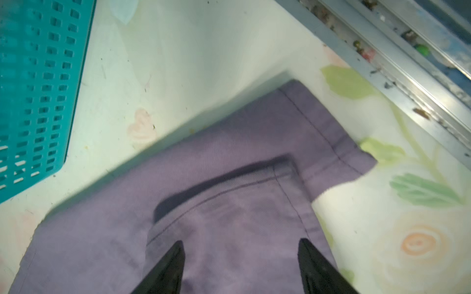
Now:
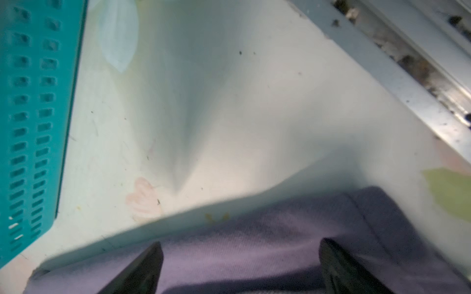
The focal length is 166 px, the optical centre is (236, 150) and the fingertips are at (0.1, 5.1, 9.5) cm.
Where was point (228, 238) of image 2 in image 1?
[205, 145]
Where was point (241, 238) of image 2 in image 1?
[214, 143]
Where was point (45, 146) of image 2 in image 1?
[63, 95]
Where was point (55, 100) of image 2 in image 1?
[73, 57]
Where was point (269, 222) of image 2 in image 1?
[233, 125]
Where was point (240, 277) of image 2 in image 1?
[214, 176]
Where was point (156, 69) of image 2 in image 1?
[152, 19]
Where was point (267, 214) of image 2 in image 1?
[232, 119]
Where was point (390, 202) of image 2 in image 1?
[307, 91]
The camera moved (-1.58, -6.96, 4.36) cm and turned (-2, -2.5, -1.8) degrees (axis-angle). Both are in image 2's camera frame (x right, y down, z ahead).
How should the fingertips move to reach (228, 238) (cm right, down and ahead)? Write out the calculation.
Match in image 1: (205, 145)
Lens distortion: small
Without the rotation = (205, 145) rotated by (2, 2.5, 1.8) degrees = (213, 138)
Parallax in y = 138 - 238 = -100 px
Pixels from centre = 138 - 150 = -12 px
Depth = (focal length * move down - pixels from centre * move ahead) / parallax = (166 * (-6.96) - (-12) * 4.36) / (-100) = (-1155.36 - (-52.32)) / (-100) = -1103.04 / (-100) = 11.0 cm
Right of the camera: about -0.5 cm
Down from the camera: about 5.5 cm
From the fingertips = (right, down, depth) - fingertips = (-0.5, 5.5, 11.0) - (0.1, 5.1, 9.5) = (-0.6, 0.4, 1.5) cm
Is that point where the fingertips would close? maybe
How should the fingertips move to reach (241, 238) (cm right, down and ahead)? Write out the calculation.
Match in image 1: (214, 143)
Lens distortion: small
Without the rotation = (214, 143) rotated by (2, 2.5, 1.8) degrees = (222, 137)
Parallax in y = 137 - 238 = -101 px
Pixels from centre = 137 - 150 = -13 px
Depth = (focal length * move down - pixels from centre * move ahead) / parallax = (166 * (-6.96) - (-13) * 4.36) / (-101) = (-1155.36 - (-56.68)) / (-101) = -1098.68 / (-101) = 10.9 cm
Right of the camera: about 0.3 cm
Down from the camera: about 5.4 cm
From the fingertips = (right, down, depth) - fingertips = (0.3, 5.4, 10.9) - (0.1, 5.1, 9.5) = (0.2, 0.3, 1.4) cm
Is that point where the fingertips would close? maybe
